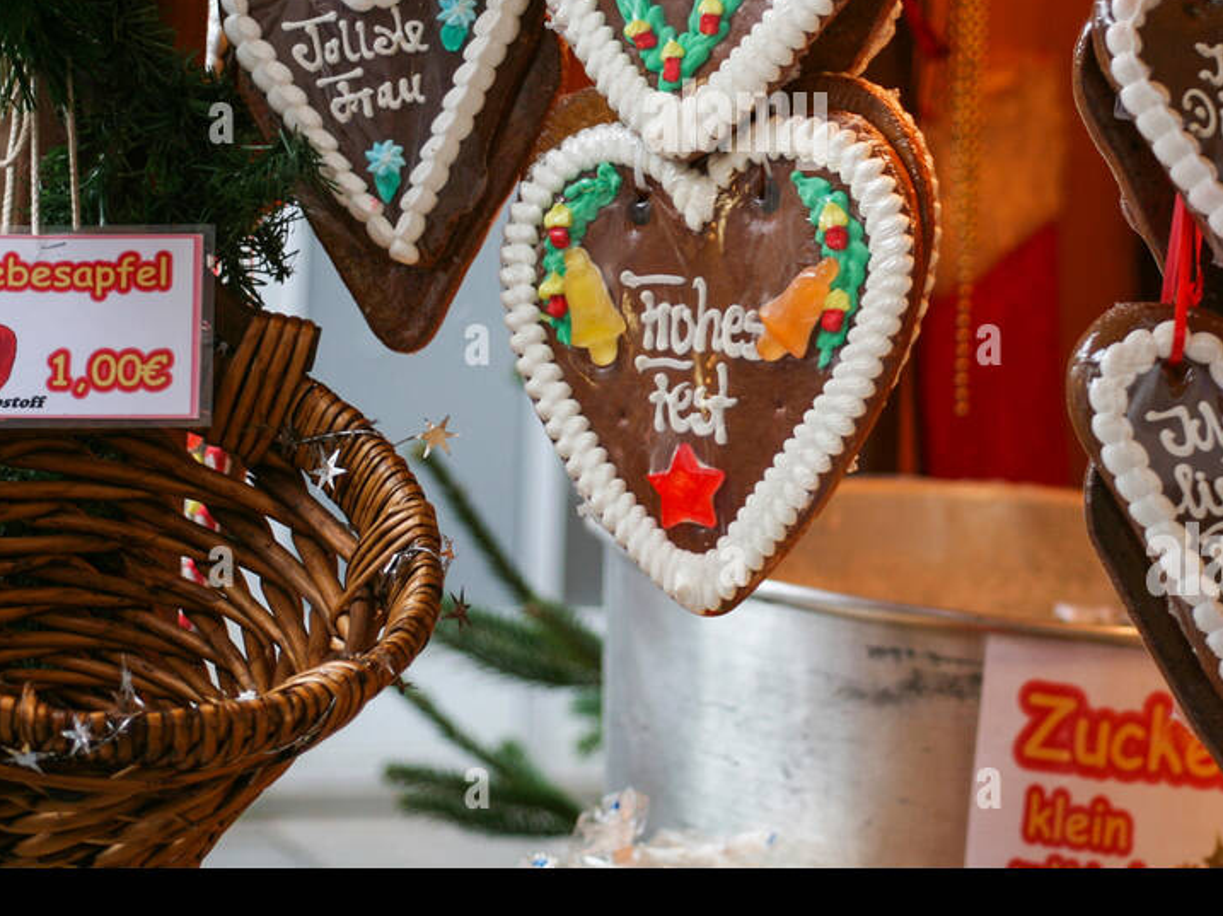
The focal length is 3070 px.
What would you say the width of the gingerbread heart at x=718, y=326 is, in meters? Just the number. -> 0.21
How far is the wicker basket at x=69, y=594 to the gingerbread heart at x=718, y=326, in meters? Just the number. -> 0.32
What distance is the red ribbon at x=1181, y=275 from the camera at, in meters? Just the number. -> 1.24
